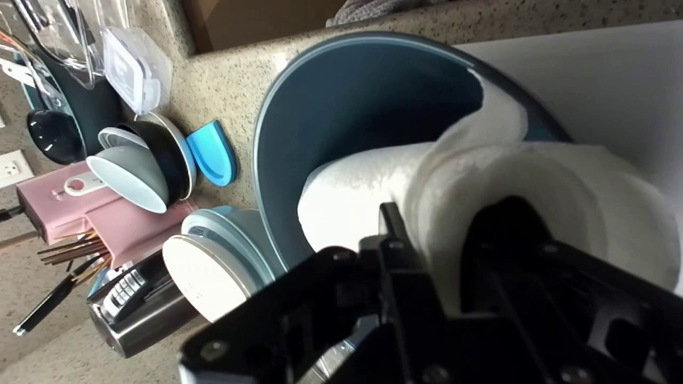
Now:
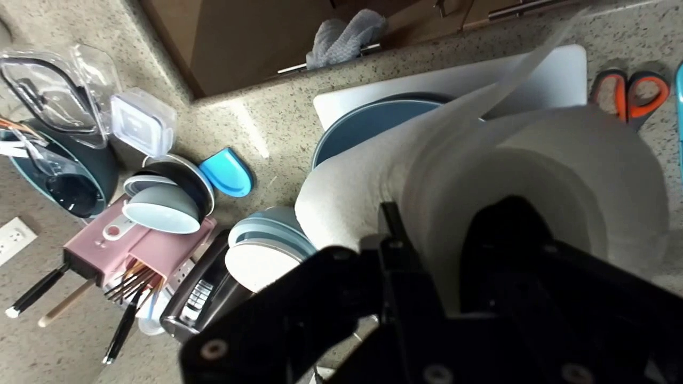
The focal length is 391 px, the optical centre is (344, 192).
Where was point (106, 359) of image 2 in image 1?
[18, 329]
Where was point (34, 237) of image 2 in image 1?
[30, 175]
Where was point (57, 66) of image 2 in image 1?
out of view
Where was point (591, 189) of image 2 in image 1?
moved
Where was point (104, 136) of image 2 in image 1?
[92, 75]
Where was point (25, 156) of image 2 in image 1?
[33, 85]
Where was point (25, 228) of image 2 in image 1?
[24, 164]
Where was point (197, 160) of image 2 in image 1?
[187, 130]
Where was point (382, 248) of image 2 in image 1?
on the gripper
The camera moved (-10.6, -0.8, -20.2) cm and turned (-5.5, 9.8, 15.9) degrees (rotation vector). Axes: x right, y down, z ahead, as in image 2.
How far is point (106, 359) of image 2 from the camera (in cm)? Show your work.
Same point in image 1: (18, 329)
Lens distortion: small
Corrected for the turn = (18, 329) rotated by (5.5, -9.8, -15.9) degrees = (-40, 410)
Disparity in x = -40 - 106 = -146 px
Pixels from centre = -40 - 344 = -384 px
Depth = (focal length · move right - pixels from centre · move ahead) / disparity = (391 · (-10.6) - (-384) · (-20.2)) / (-146) = (-4144.6 - 7756.8) / (-146) = -11901.4 / (-146) = 81.5 cm
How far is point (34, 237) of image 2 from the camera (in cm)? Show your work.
Same point in image 1: (30, 175)
Lens distortion: small
Corrected for the turn = (30, 175) rotated by (5.5, -9.8, -15.9) degrees = (-94, 244)
Disparity in x = -94 - 34 = -128 px
Pixels from centre = -94 - 344 = -438 px
Depth = (focal length · move right - pixels from centre · move ahead) / disparity = (391 · (-10.6) - (-438) · (-20.2)) / (-128) = (-4144.6 - 8847.6) / (-128) = -12992.2 / (-128) = 101.5 cm
